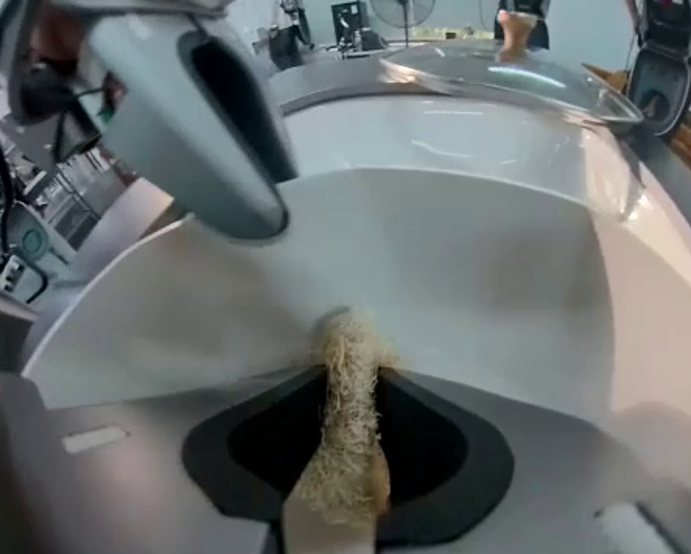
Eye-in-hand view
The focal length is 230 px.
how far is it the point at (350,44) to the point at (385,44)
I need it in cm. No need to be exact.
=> roughly 39 centimeters
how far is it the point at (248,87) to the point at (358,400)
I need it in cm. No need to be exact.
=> roughly 16 centimeters
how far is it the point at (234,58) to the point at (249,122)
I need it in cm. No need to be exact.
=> roughly 3 centimeters
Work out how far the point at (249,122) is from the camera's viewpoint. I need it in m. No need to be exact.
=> About 0.09 meters from the camera.
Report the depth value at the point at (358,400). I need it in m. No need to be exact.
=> The camera is 0.10 meters from the point at (358,400).
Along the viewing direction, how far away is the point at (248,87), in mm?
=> 85 millimeters.
